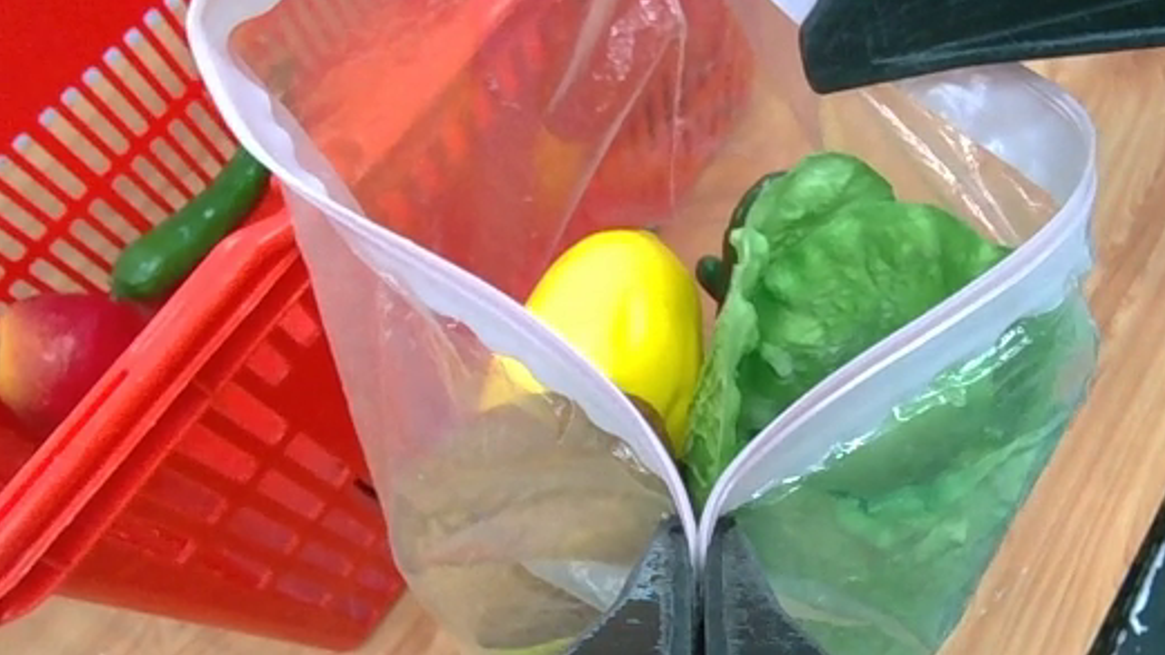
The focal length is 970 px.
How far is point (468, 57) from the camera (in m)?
0.205
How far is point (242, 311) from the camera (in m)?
0.254
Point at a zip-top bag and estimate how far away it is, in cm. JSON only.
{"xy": [499, 59], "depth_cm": 21.0}
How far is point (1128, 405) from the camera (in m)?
0.465
